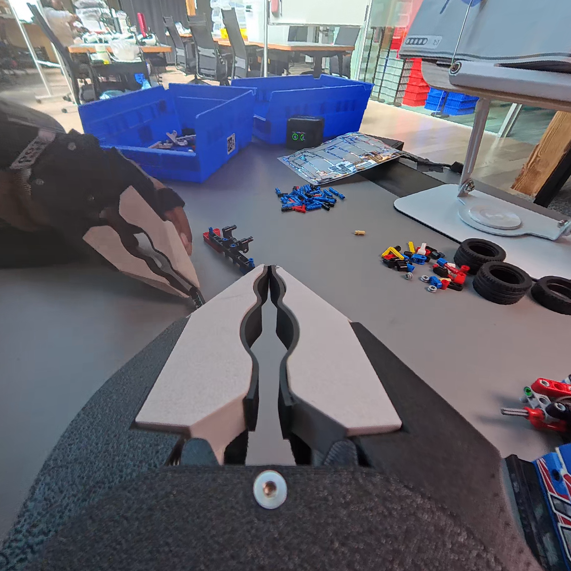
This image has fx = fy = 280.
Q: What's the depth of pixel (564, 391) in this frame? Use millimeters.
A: approx. 187 mm
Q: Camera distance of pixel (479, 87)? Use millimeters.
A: approx. 331 mm
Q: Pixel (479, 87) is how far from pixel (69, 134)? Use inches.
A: approx. 16 in
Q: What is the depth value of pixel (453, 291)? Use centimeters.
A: approx. 30 cm
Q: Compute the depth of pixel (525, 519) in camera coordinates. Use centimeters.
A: approx. 15 cm
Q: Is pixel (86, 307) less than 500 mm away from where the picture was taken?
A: yes
